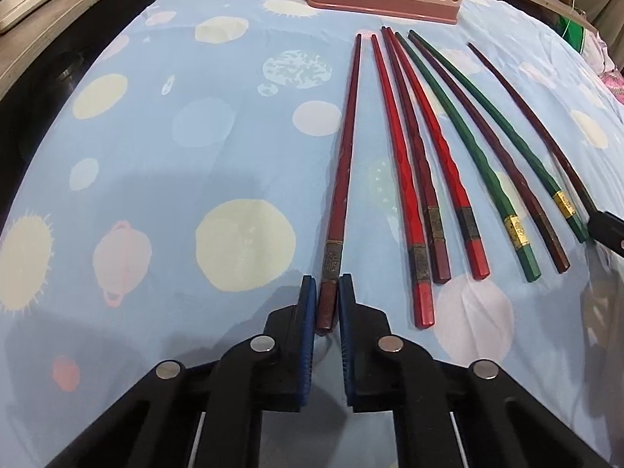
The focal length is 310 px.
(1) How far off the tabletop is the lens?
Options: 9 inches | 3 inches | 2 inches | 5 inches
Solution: 5 inches
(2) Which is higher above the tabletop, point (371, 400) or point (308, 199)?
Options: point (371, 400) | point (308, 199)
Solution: point (371, 400)
